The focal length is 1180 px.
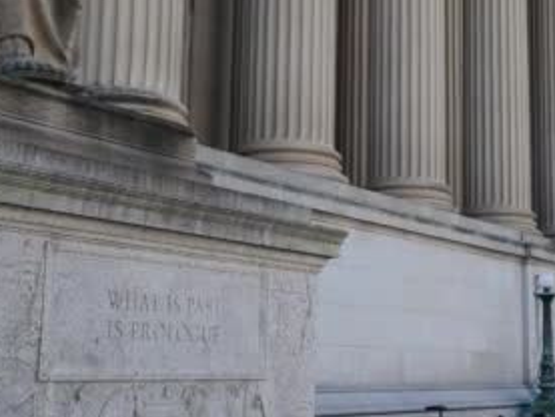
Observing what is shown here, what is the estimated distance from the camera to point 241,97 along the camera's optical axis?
63.1 feet

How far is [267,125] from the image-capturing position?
730 inches

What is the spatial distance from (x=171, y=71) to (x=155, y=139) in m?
8.80

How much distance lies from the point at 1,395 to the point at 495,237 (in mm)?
17741

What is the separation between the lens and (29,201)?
613 cm

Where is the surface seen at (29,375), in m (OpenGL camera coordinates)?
(-1.24, -0.84, -6.16)

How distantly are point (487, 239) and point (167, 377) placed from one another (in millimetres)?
16165

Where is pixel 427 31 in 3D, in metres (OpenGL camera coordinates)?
(2.77, 3.28, -21.68)

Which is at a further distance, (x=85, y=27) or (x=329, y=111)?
(x=329, y=111)

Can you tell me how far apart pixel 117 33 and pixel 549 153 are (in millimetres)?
14866

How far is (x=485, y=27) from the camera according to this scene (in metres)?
24.8

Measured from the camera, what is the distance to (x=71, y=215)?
640 cm

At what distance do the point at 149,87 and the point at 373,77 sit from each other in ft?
22.7

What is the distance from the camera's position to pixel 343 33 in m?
23.8

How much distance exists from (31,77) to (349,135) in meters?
17.1

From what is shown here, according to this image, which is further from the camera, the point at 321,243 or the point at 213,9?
the point at 213,9

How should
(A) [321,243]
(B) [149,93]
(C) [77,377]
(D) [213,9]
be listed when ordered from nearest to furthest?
(C) [77,377] → (A) [321,243] → (B) [149,93] → (D) [213,9]

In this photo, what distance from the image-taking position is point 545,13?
28.8 m

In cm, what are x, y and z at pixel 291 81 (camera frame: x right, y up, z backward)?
(22, 199, -1858)

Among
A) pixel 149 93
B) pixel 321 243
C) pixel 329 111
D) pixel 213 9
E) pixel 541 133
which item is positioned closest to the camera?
pixel 321 243

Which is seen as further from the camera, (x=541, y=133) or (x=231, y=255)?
(x=541, y=133)

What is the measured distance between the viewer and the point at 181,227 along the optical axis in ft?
23.3

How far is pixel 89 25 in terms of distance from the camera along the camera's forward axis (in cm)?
1565
